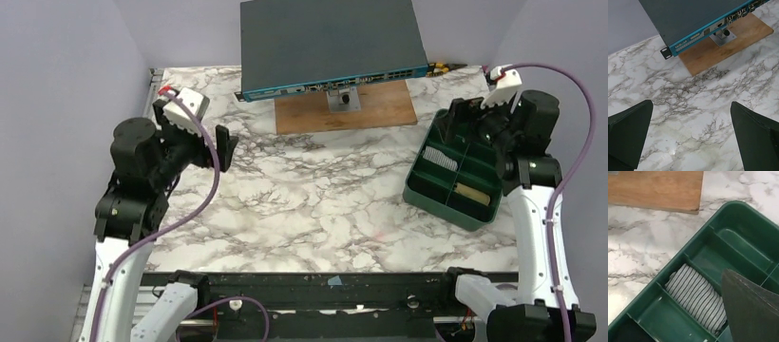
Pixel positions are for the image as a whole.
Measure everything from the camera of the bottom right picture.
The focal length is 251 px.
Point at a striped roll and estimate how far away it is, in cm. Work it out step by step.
Pixel: (696, 297)
Opposite edges: (688, 312), (712, 285)
Size in pixels = sqrt((712 - 688)^2 + (312 - 285)^2) = 36 px
Physical size: about 5.4 cm
Depth = focal length * physical size / size in pixels = 251 * 5.4 / 36 = 37.7 cm
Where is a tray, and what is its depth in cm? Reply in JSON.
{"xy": [661, 273], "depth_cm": 36.0}
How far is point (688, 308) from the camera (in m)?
0.375
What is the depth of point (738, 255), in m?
0.388
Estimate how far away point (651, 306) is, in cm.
42.1
